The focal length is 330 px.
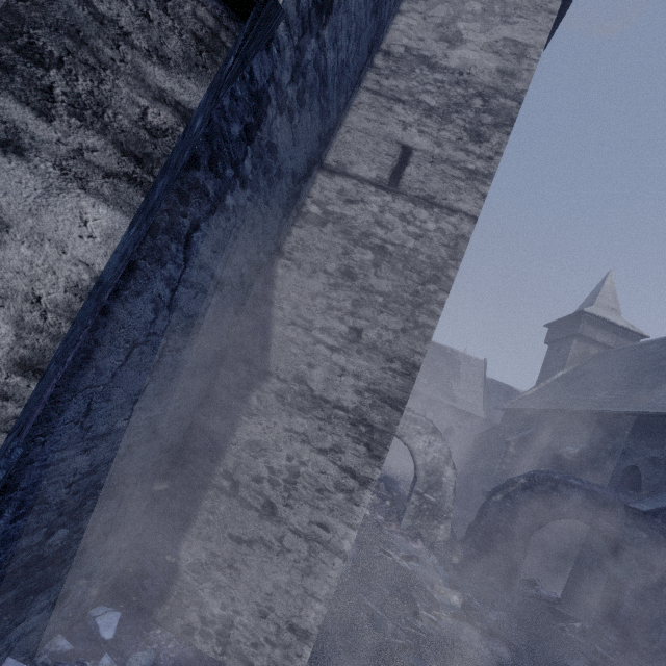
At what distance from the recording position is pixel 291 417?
4.45 meters

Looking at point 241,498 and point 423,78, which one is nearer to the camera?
point 241,498

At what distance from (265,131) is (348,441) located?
12.2ft

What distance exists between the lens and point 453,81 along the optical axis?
17.8 feet

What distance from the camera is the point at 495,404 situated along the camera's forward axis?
31.9 m

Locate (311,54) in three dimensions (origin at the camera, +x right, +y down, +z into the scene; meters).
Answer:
(-0.23, -3.04, 3.63)

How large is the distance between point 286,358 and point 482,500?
17.4 meters

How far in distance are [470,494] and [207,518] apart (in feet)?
71.1

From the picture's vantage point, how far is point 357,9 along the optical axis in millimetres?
4273

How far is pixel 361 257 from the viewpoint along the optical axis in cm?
488

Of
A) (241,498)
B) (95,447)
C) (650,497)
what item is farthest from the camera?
(650,497)

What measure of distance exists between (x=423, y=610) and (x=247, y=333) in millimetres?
6678

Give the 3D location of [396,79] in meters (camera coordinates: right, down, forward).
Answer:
(1.05, -4.17, 5.48)

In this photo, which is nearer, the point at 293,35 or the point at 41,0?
the point at 41,0

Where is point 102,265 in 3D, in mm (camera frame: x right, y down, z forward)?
(-925, -269, 1336)

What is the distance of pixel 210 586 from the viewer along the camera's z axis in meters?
4.09

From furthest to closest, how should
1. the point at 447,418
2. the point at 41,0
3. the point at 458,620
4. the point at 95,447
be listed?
the point at 447,418 → the point at 458,620 → the point at 95,447 → the point at 41,0

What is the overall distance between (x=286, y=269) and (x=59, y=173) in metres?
3.69

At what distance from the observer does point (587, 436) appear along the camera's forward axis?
1412 cm

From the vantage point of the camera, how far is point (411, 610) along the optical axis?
6.54m

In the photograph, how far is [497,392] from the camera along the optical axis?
33.2 metres

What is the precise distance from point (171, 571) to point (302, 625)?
1.73 metres

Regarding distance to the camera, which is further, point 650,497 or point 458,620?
point 650,497
